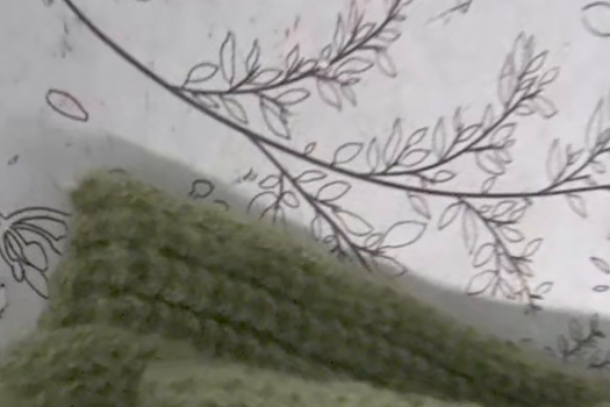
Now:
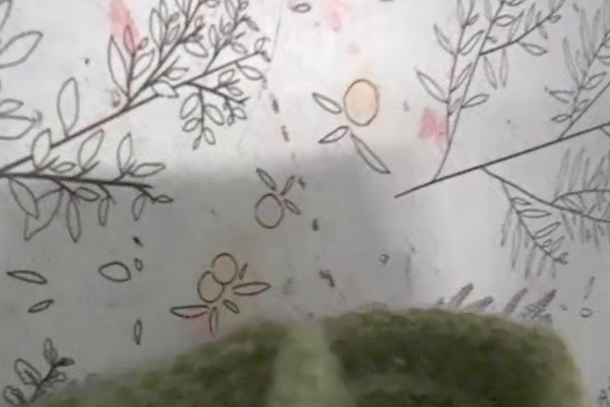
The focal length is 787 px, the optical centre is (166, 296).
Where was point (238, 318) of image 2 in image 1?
out of view
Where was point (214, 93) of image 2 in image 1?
out of view
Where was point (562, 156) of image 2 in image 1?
out of view
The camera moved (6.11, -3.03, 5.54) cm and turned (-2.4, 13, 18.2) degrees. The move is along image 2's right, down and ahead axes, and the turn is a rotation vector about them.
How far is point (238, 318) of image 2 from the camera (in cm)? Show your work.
In image 1: out of view, so can't triangulate
Depth by eye ≈ 13.3 cm
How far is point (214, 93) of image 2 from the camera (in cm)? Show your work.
In image 1: out of view, so can't triangulate
Depth by eye ≈ 12.5 cm
